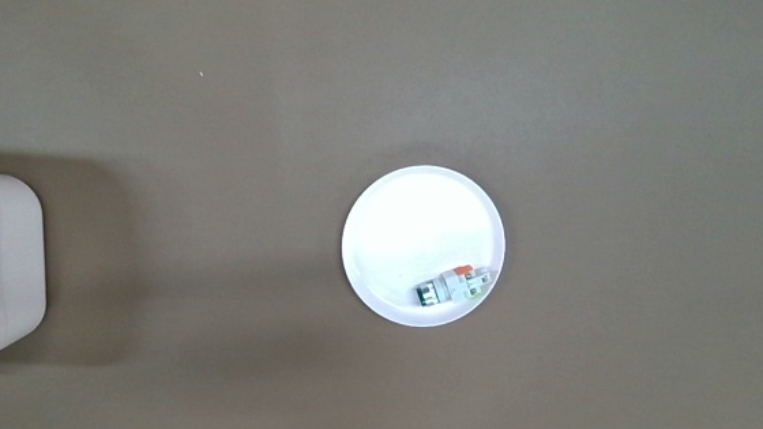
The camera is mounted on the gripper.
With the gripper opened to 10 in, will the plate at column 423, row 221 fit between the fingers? yes
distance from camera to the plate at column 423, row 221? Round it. 0.61 m
